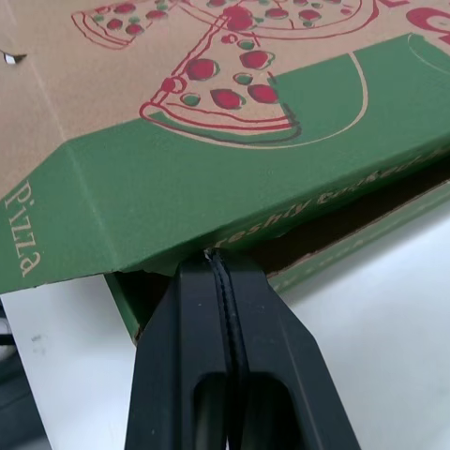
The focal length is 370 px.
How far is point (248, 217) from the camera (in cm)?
9.4
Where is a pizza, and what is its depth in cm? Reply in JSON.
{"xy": [112, 25], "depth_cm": 15.0}
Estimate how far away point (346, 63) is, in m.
0.133
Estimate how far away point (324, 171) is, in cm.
10.4
